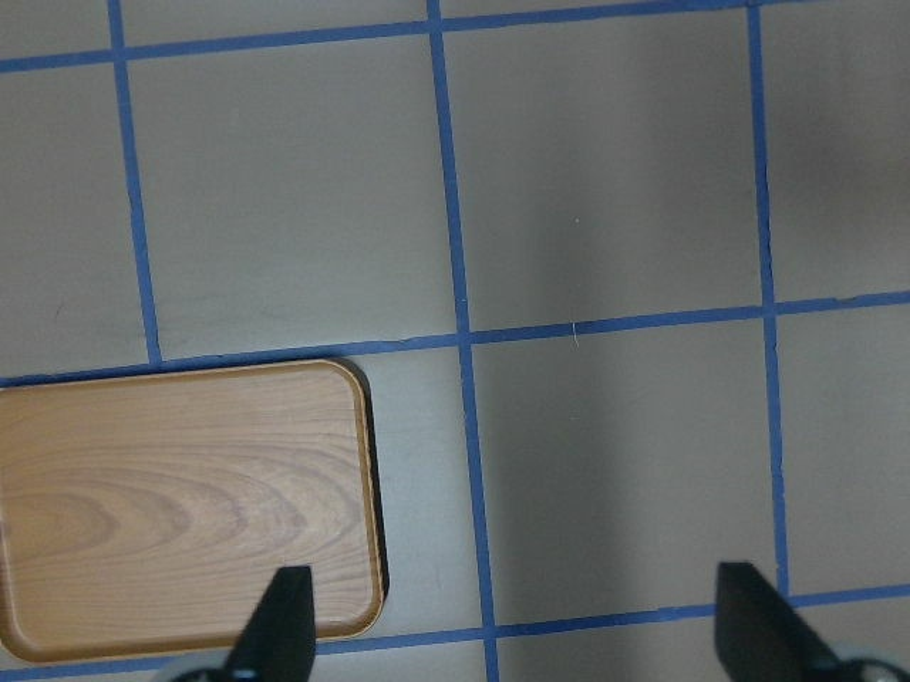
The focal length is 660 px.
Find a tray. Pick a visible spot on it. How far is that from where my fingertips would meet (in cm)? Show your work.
Where the fingertips would meet: at (509, 579), depth ≈ 16.0 cm
Tray: at (159, 493), depth ≈ 51.9 cm
Forward = object depth - fingertip depth = 51.9 - 16.0 = 35.9 cm
Right of the fingertips ≈ -25.0 cm
Down from the fingertips ≈ 6.3 cm
Total distance = √(forward² + right² + down²) = √(35.9² + (-25.0)² + 6.3²) = 44.2 cm
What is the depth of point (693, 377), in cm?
52.0
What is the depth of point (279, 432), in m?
0.52
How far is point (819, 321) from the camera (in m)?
0.52
